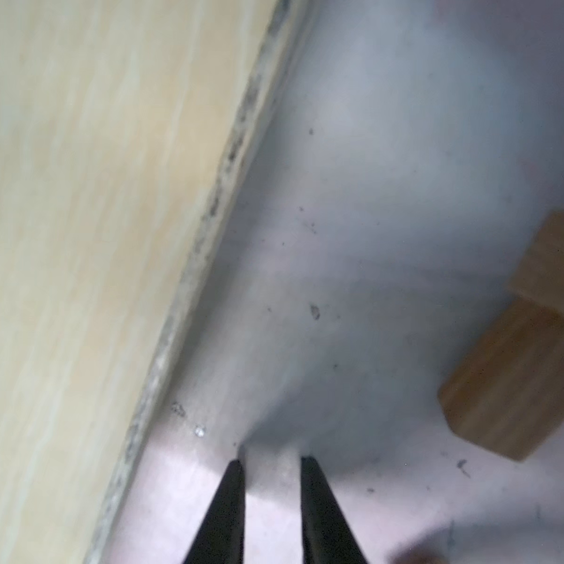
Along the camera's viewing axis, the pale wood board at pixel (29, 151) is 2.7 inches out.
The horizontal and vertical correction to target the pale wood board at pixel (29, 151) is 2.0 inches left and 3.3 inches up.
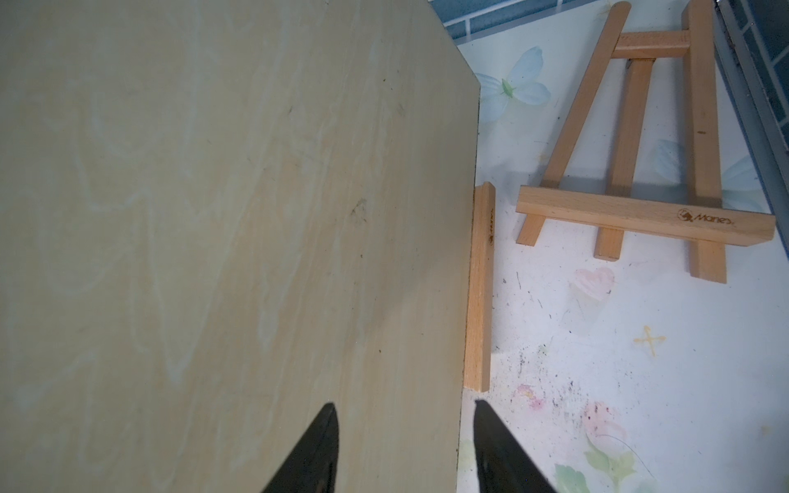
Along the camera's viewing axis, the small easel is 9.2 inches out.
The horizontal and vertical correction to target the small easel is 10.5 inches right and 0.2 inches up.
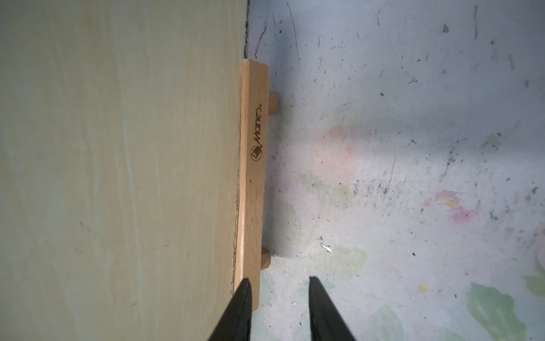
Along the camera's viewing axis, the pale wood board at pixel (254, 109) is 5.5 inches out.
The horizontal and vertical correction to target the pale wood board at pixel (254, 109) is 0.6 inches left and 2.6 inches up.
